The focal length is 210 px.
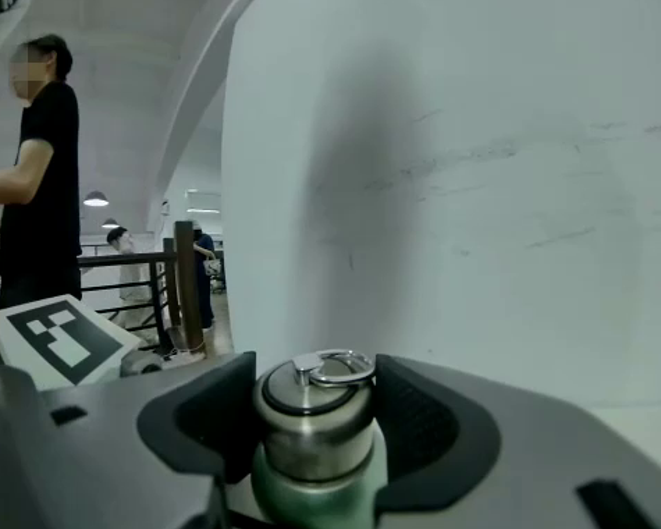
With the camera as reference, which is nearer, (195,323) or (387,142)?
(387,142)

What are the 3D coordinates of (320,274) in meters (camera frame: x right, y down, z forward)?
(-0.017, 0.019, 0.376)

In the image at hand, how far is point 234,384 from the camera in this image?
0.282 ft

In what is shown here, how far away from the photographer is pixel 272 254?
0.48 m

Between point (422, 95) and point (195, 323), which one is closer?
point (422, 95)

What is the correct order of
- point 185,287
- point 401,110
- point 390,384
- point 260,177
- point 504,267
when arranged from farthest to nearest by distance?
point 185,287 → point 260,177 → point 401,110 → point 504,267 → point 390,384

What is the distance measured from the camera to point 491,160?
0.616 feet

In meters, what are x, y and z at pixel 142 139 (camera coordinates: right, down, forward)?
(-3.326, -2.207, 2.547)

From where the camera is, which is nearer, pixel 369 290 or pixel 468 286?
pixel 468 286

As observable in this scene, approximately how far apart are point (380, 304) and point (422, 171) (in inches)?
7.41

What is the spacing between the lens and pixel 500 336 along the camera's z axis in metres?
0.20

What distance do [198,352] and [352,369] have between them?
2.15 m

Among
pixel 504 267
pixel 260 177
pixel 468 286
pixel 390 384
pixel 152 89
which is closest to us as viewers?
pixel 390 384

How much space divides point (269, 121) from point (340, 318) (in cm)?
49.1

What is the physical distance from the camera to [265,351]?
548 millimetres

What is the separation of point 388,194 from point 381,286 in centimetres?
12.9

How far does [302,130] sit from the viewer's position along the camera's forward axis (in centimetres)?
37.5

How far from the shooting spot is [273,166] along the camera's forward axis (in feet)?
1.48

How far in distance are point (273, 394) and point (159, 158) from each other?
133.00 inches

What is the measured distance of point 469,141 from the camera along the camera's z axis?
7.85 inches

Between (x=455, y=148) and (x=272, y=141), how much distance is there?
0.41 meters

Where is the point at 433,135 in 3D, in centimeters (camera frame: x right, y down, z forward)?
(13.2, -16.0, 22.6)

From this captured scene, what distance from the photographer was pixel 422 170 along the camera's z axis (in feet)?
0.80
